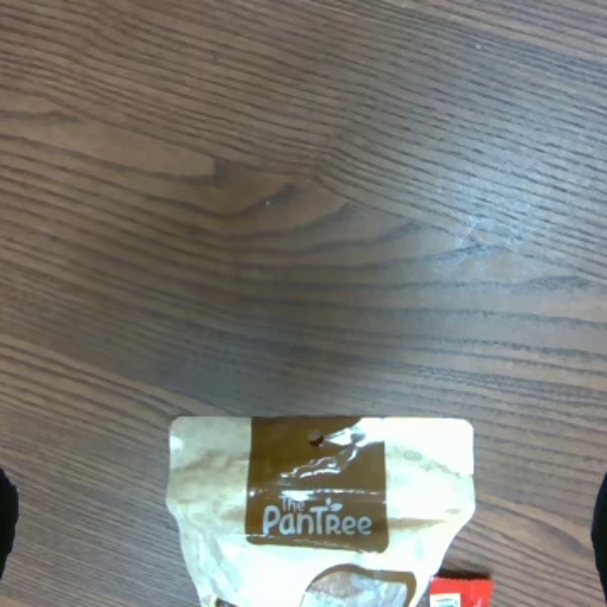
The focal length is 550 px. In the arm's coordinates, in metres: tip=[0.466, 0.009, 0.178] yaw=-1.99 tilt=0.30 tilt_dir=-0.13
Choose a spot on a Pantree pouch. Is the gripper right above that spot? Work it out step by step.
Pantree pouch: at (321, 503)
Spot straight below the gripper: (326, 312)
Offset right in the image ≈ 0.000 m
Offset up in the image ≈ -0.093 m
Image right, in the arm's axes = (cos(yaw), sin(yaw)) = (cos(-1.99), sin(-1.99)) = (-0.407, -0.913)
Image up, in the arm's axes = (-sin(yaw), cos(yaw)) = (0.913, -0.407)
Move = offset right × image right + offset up × image up = 0.000 × (-0.407, -0.913) + (-0.093) × (0.913, -0.407) = (-0.085, 0.038) m
Target = tip + move = (0.466, 0.009) + (-0.085, 0.038) = (0.381, 0.047) m
Length of the move = √((-0.085)² + 0.038²) = 0.093 m
Lined up (within 0.02 m)? 0.093 ≥ 0.02, so no
